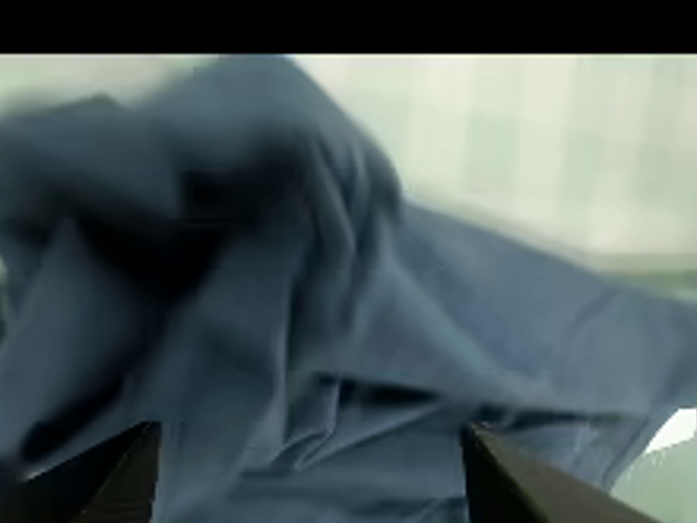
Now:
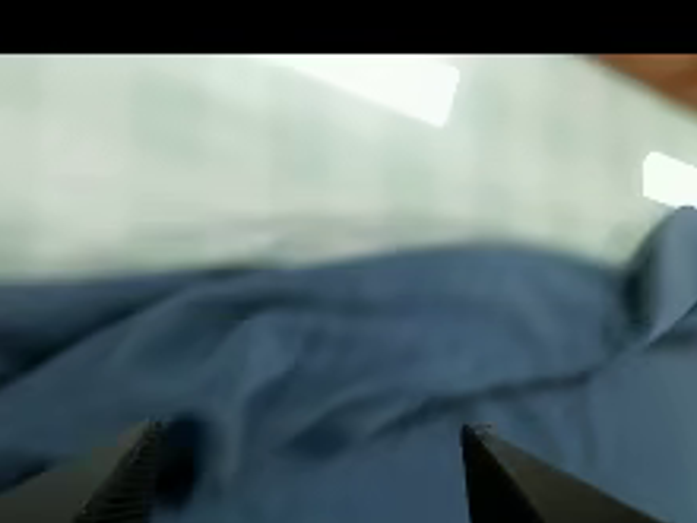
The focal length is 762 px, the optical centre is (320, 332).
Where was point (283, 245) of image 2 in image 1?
out of view
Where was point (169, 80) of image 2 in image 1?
out of view
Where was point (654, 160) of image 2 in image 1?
out of view
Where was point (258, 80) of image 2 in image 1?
out of view
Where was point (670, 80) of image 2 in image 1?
out of view
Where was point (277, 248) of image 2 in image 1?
out of view
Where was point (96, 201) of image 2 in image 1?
out of view
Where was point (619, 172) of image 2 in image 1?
out of view
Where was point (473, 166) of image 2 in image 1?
out of view
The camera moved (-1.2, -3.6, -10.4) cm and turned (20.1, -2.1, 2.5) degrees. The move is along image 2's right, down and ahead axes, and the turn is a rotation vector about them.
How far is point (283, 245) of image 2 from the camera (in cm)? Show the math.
Match in image 1: out of view, so can't triangulate
Depth by eye ~ 39.5 cm
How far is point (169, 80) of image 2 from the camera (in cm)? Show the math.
Match in image 1: out of view, so can't triangulate
Depth by eye ~ 36.4 cm
